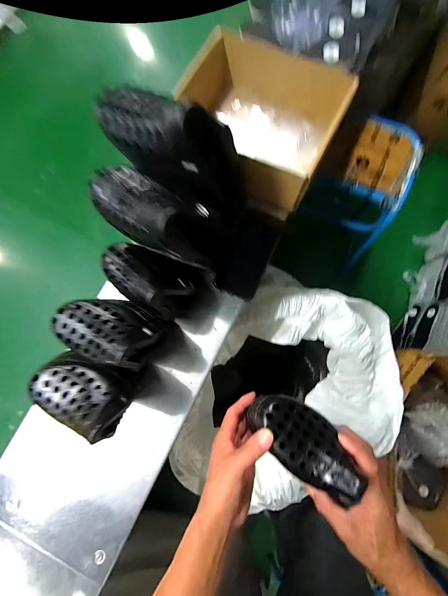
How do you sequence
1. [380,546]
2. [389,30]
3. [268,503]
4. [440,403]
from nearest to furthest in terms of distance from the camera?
[380,546]
[268,503]
[440,403]
[389,30]

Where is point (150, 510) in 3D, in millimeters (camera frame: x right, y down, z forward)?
(-242, 701, 856)

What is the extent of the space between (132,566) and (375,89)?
2.074 meters

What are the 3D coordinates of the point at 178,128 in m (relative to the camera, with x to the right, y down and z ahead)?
(-0.044, -0.164, 0.250)

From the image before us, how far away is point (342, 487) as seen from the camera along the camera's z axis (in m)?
0.284

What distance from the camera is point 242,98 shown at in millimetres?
523

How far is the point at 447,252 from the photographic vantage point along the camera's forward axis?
1.061 meters

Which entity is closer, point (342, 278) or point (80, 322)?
point (80, 322)

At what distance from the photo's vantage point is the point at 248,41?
0.471m

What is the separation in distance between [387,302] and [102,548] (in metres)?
1.474

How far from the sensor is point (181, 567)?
0.910 ft

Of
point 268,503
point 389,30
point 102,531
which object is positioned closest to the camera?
point 102,531

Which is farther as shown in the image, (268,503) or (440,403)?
(440,403)

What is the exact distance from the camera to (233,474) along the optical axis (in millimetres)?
305

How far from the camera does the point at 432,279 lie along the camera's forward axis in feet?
3.537

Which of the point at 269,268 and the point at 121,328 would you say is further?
the point at 269,268

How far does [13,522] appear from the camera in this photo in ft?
1.300

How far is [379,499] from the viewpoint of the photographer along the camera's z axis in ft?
0.995

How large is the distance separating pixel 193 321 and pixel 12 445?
1.160ft

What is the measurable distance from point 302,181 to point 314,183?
0.724 metres

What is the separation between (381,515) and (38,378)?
43.4 centimetres

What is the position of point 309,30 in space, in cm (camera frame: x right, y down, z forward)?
(15.1, -47.2, 45.9)

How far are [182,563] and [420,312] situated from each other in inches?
45.00
